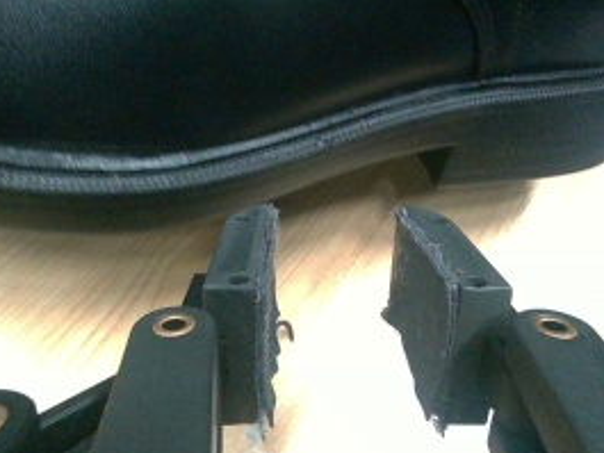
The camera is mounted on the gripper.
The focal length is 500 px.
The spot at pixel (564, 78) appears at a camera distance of 0.156 meters.
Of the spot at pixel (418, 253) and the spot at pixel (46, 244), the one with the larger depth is the spot at pixel (46, 244).
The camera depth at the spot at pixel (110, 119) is 0.119 meters.
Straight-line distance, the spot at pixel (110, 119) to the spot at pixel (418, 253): 0.079 meters.
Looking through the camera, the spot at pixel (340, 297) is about 0.169 meters away.
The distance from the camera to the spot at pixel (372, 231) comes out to 0.188 meters.
